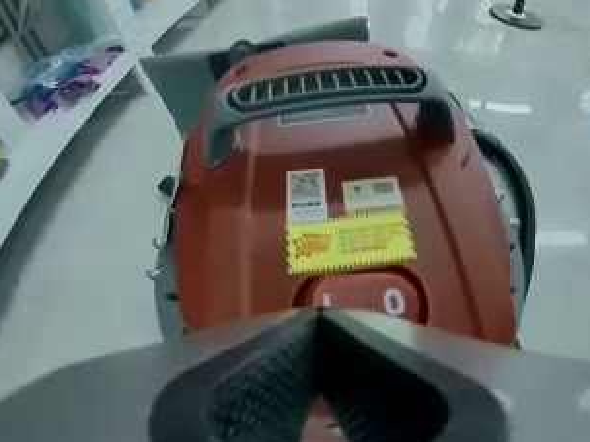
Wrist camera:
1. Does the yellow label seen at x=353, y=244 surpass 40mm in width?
no
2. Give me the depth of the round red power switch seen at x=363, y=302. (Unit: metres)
0.126
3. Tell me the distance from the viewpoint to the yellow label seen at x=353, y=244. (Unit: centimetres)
13.6
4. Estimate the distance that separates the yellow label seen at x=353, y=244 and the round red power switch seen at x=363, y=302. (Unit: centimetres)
2.7
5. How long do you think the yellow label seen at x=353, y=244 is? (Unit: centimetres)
5.9
